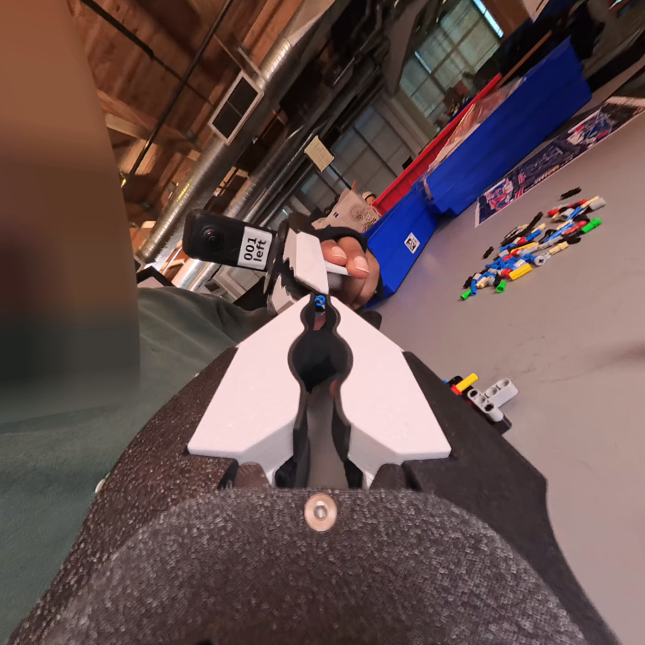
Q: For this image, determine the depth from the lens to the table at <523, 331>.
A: 0.196 meters
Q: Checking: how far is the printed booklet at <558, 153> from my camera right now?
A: 0.397 meters
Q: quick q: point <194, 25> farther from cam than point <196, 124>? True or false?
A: False
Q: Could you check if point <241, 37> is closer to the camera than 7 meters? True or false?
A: True
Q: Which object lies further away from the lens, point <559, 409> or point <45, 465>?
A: Point <45, 465>
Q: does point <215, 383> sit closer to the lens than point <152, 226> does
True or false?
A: True
